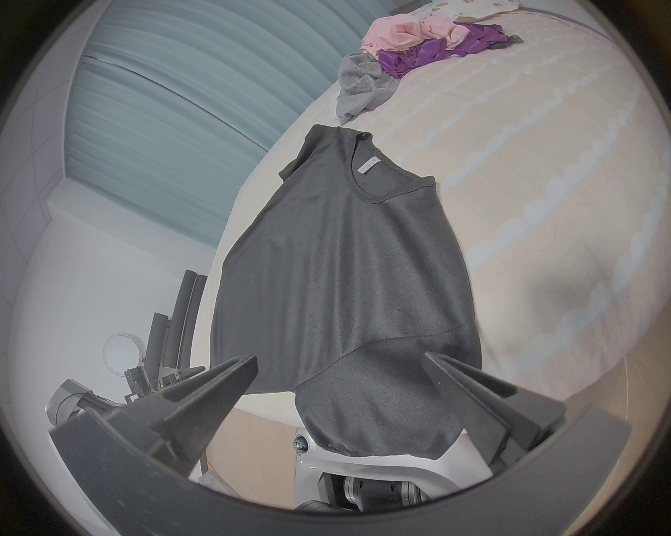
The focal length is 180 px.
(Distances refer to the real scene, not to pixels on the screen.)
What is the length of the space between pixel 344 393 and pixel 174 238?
9.403 feet

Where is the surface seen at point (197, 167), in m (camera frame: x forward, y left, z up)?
(1.381, 1.372, 0.991)

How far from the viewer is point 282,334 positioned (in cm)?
22.4

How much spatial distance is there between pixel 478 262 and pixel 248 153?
1.876 metres

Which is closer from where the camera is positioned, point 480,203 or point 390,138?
point 480,203

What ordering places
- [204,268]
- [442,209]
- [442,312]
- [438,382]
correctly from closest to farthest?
[438,382] < [442,312] < [442,209] < [204,268]

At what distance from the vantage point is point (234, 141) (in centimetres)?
126.6

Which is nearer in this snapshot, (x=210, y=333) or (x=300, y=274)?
(x=300, y=274)

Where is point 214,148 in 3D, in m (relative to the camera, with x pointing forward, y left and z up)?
(1.275, 1.113, 1.082)

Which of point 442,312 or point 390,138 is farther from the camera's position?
point 390,138

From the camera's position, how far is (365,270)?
0.174 meters

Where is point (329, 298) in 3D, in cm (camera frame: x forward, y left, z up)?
(19.3, 0.8, -3.4)

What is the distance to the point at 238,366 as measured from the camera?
0.073 m

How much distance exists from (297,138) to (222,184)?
1.468m

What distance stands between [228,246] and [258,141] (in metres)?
1.193

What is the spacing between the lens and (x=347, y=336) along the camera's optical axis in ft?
0.521

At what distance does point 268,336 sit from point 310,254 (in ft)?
0.445

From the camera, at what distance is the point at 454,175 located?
143 mm

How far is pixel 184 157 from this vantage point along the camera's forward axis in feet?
4.112

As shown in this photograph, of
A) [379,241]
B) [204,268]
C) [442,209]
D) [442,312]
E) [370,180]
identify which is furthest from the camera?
[204,268]

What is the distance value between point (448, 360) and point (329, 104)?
0.865 meters

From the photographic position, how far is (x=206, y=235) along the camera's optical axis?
2163 millimetres

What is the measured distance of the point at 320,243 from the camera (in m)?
0.238
